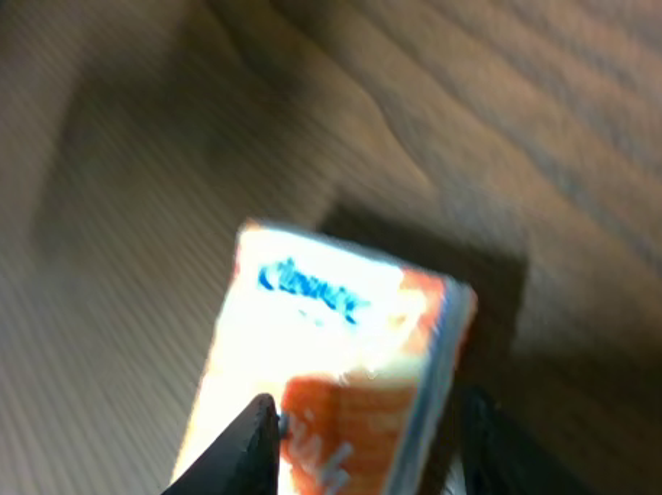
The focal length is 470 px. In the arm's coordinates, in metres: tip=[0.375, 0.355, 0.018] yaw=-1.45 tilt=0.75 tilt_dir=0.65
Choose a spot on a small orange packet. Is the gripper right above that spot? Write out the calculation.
Small orange packet: pixel (341, 326)
Spot straight below the gripper: (356, 430)
Error right in the picture ~ -0.001 m
Error up in the picture ~ 0.020 m
Picture right, in the arm's axes = (cos(yaw), sin(yaw)) = (cos(-1.45), sin(-1.45)) = (0.121, -0.993)
Picture up, in the arm's axes = (-sin(yaw), cos(yaw)) = (0.993, 0.121)
Move = error right * picture right + error up * picture up = -0.001 * (0.121, -0.993) + 0.020 * (0.993, 0.121) = (0.020, 0.003) m
Target = tip + move = (0.375, 0.355) + (0.020, 0.003) = (0.395, 0.358) m
Length of the move = sqrt(0.020**2 + 0.003**2) = 0.02022 m
Lined up (within 0.02 m)? 0.02022 >= 0.02, so no
